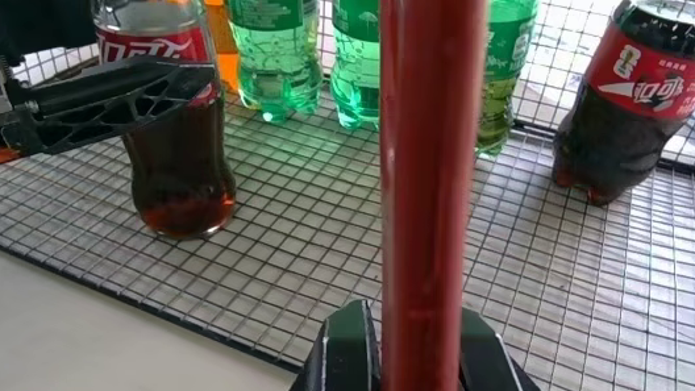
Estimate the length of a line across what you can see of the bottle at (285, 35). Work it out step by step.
True size ≈ 5.2 cm
Edges: (235, 38), (316, 34)
Size in pixels = sqrt((316 - 235)^2 + (38 - 34)^2) = 81 px
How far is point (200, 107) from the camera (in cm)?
23.4
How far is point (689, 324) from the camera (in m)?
0.26
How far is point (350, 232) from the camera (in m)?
0.30
